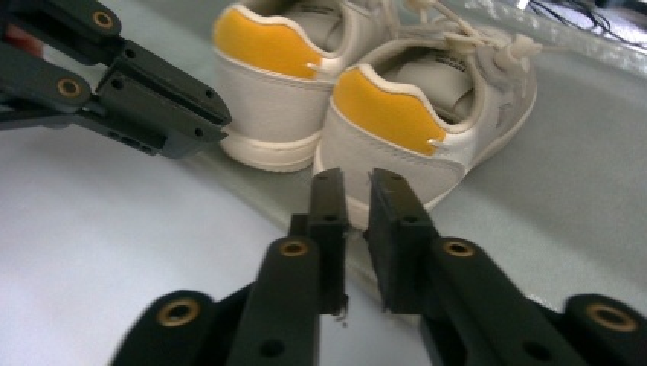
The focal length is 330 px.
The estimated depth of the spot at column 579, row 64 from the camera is 24 cm.
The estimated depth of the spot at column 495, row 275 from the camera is 6 cm.
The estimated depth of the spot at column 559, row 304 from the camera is 14 cm.
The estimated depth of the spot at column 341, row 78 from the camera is 12 cm.
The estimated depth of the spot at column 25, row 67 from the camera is 9 cm.
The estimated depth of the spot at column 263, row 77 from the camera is 12 cm.
